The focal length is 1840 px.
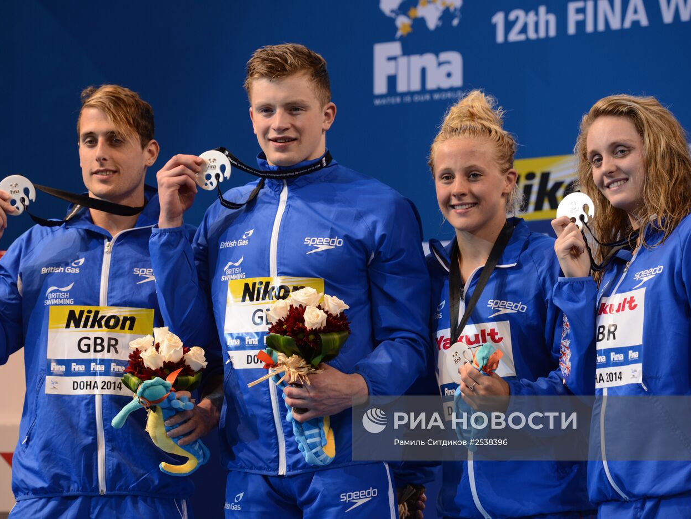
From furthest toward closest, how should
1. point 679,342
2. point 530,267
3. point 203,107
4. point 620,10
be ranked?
point 203,107 → point 620,10 → point 530,267 → point 679,342

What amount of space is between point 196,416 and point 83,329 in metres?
0.59

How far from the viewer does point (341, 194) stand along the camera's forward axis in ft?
19.6

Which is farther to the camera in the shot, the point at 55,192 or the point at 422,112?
the point at 422,112

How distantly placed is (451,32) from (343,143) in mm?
937

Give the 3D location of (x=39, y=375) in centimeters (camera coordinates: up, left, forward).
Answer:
(-40, 104, 626)

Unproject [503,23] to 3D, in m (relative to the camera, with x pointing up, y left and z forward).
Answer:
(1.23, -0.83, 9.58)

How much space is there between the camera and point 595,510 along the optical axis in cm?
553

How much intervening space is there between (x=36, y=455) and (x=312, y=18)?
4.95 m

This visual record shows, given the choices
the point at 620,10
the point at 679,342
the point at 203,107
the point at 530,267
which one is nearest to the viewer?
the point at 679,342

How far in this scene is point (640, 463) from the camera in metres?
4.90

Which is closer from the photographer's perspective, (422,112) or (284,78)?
(284,78)

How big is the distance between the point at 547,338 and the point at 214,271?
1.13m

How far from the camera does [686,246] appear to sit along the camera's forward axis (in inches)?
195

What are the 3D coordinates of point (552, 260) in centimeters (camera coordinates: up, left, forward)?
(0, -66, 581)

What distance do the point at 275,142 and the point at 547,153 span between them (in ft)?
11.7

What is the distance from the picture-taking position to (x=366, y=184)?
607 centimetres

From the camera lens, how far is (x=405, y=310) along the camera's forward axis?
5734 mm

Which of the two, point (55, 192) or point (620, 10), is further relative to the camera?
point (620, 10)

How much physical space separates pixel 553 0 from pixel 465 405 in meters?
4.21

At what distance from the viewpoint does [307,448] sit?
5297mm

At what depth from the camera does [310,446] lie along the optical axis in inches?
209

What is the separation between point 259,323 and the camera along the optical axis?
18.5ft
